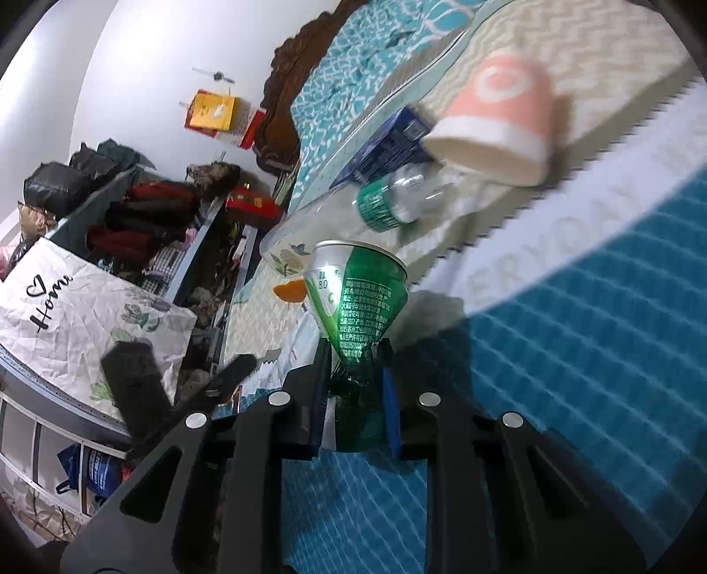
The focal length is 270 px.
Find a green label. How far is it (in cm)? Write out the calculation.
Position in the image: (389, 199)
Edge pixels: (368, 185), (384, 231)
Span in pixels = sqrt((384 - 368)^2 + (231 - 185)^2) = 49 px
Physical span ≈ 3.4 cm
Depth = focal length * physical span / span in pixels = 270 * 3.4 / 49 = 18.7 cm
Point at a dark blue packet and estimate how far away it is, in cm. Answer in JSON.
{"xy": [389, 146], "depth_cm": 18.6}
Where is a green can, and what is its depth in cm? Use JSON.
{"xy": [358, 300], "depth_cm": 11.5}
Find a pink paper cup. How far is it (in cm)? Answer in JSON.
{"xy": [495, 119], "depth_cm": 9.4}
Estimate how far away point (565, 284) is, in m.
0.087
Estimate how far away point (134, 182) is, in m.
1.732
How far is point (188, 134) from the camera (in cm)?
185.4
